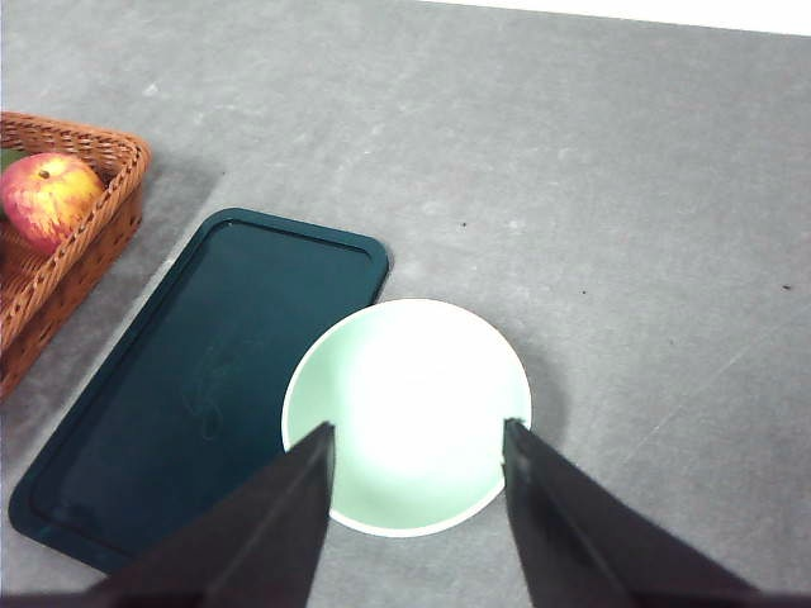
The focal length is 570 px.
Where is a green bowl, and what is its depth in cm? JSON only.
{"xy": [418, 383], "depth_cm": 37.8}
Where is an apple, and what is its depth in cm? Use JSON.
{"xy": [48, 190], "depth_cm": 41.0}
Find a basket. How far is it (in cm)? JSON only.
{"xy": [43, 288], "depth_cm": 38.2}
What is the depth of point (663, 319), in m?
0.385
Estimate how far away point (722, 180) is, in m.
0.444
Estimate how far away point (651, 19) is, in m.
0.564
